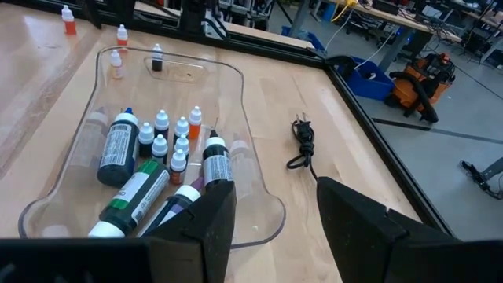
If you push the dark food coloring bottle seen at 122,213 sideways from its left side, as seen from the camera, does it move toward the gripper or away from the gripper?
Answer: Toward the gripper.
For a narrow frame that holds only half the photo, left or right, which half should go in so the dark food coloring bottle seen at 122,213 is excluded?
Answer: Right.
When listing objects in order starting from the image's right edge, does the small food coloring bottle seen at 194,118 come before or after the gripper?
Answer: After.
